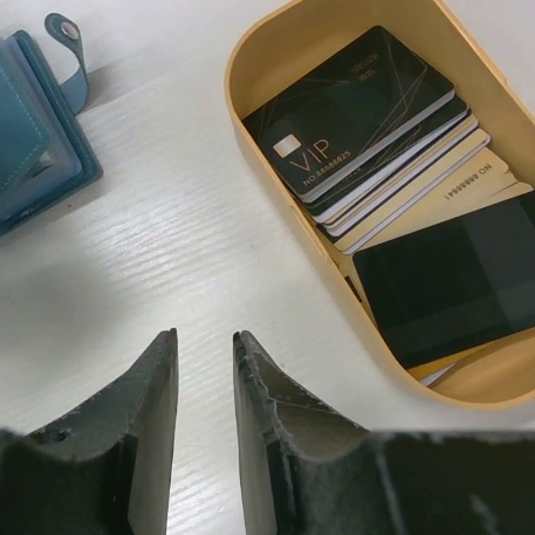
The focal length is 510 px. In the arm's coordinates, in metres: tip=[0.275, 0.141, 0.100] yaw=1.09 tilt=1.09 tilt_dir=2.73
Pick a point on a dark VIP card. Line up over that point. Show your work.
Dark VIP card: at (368, 94)
Going straight down, the gripper lands at: (231, 357)
Error right in the image: about 0.066 m
Error up in the image: about 0.119 m
Image right, in the arm's axes = (cos(yaw), sin(yaw)) = (cos(1.09), sin(1.09)) = (0.462, 0.887)
Image up, in the arm's axes = (-sin(yaw), cos(yaw)) = (-0.887, 0.462)
Move = error right * image right + error up * image up = 0.066 * (0.462, 0.887) + 0.119 * (-0.887, 0.462) = (-0.075, 0.114) m
Goal = tip + move = (0.275, 0.141) + (-0.075, 0.114) = (0.200, 0.255) m
Distance to move = sqrt((-0.075)^2 + 0.114^2) = 0.136 m
Already lined up (within 0.02 m)? 0.136 >= 0.02, so no
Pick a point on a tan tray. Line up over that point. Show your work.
Tan tray: at (509, 374)
Going straight down, the gripper lands at: (231, 357)
Error right in the image: about 0.117 m
Error up in the image: about -0.008 m
Image right, in the arm's axes = (cos(yaw), sin(yaw)) = (cos(1.09), sin(1.09)) = (0.462, 0.887)
Image up, in the arm's axes = (-sin(yaw), cos(yaw)) = (-0.887, 0.462)
Move = error right * image right + error up * image up = 0.117 * (0.462, 0.887) + (-0.008) * (-0.887, 0.462) = (0.061, 0.100) m
Goal = tip + move = (0.275, 0.141) + (0.061, 0.100) = (0.336, 0.241) m
Distance to move = sqrt(0.061^2 + 0.100^2) = 0.117 m
Already lined up (within 0.02 m)? 0.117 >= 0.02, so no
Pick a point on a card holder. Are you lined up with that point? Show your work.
Card holder: at (13, 158)
Going straight down, the gripper lands at: (231, 357)
Error right in the image: about -0.099 m
Error up in the image: about 0.090 m
Image right, in the arm's axes = (cos(yaw), sin(yaw)) = (cos(1.09), sin(1.09)) = (0.462, 0.887)
Image up, in the arm's axes = (-sin(yaw), cos(yaw)) = (-0.887, 0.462)
Move = error right * image right + error up * image up = -0.099 * (0.462, 0.887) + 0.090 * (-0.887, 0.462) = (-0.126, -0.046) m
Goal = tip + move = (0.275, 0.141) + (-0.126, -0.046) = (0.149, 0.095) m
Distance to move = sqrt((-0.126)^2 + (-0.046)^2) = 0.134 m
Lined up (within 0.02 m)? 0.134 >= 0.02, so no
